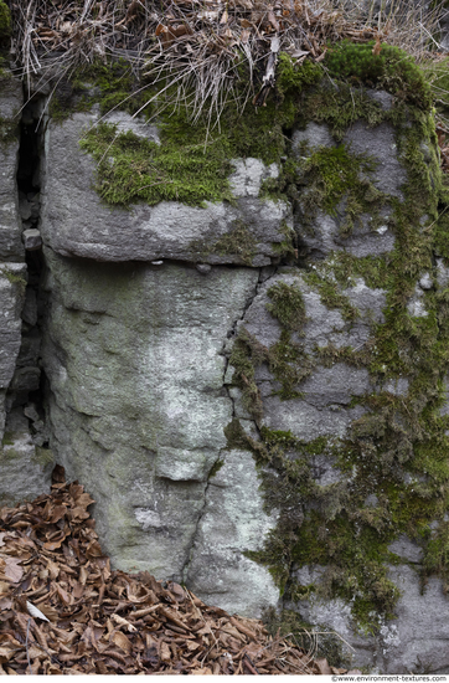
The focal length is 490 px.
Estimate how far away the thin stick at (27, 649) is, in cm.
231.5
